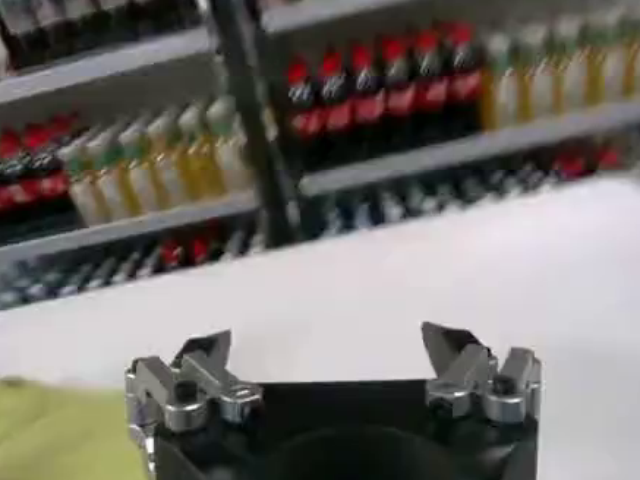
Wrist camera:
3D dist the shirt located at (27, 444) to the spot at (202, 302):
21 cm
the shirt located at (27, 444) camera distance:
40 cm
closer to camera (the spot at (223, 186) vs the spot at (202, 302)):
The spot at (202, 302)
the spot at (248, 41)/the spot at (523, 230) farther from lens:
The spot at (248, 41)
